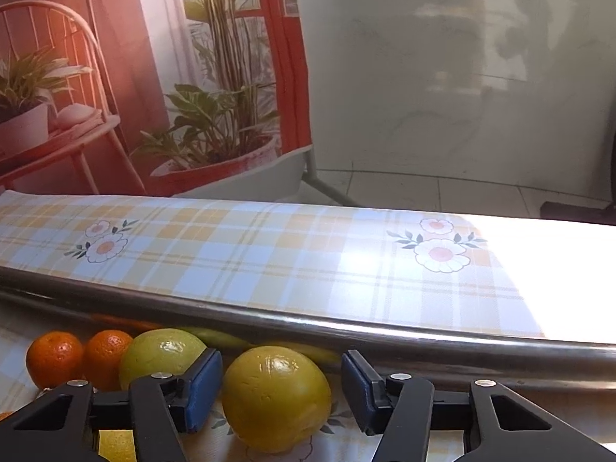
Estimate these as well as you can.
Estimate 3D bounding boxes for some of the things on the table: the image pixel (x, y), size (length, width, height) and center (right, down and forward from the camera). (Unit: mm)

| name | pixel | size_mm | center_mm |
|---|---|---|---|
| yellow round fruit | [274, 398] | [41, 35, 42] | [-12, 74, 149] |

